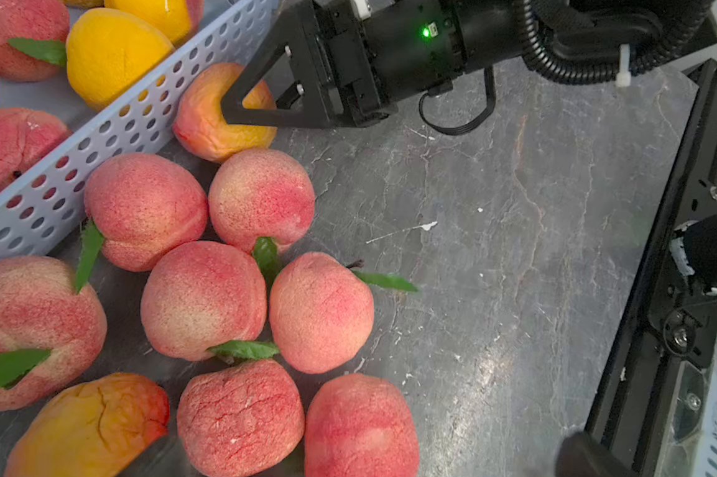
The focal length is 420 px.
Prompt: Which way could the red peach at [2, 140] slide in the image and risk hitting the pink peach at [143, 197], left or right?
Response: Right.

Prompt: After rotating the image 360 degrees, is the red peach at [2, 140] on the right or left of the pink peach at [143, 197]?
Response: Left.

